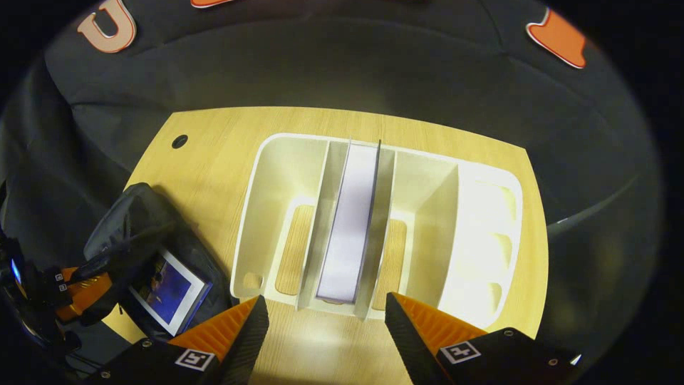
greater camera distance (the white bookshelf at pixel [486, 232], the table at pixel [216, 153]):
the table
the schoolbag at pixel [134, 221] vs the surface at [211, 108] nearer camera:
the schoolbag at pixel [134, 221]
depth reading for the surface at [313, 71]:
39.1 centimetres
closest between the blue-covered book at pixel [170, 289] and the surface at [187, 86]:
the blue-covered book at pixel [170, 289]
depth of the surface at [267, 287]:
34.5 centimetres
